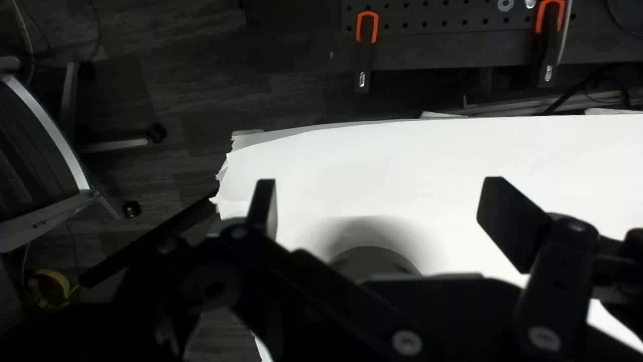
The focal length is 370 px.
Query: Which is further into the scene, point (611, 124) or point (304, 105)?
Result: Point (304, 105).
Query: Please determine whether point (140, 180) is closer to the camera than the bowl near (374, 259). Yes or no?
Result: No.
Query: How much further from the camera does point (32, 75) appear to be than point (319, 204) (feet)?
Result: 3.4 ft.
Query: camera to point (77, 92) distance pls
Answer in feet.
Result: 5.1 ft.
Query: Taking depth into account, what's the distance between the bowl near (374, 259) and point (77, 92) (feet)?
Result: 5.3 ft.
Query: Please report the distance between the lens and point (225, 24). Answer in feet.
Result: 4.4 ft.
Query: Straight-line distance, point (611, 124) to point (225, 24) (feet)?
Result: 4.1 ft.
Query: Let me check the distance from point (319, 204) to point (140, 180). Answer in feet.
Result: 4.5 ft.
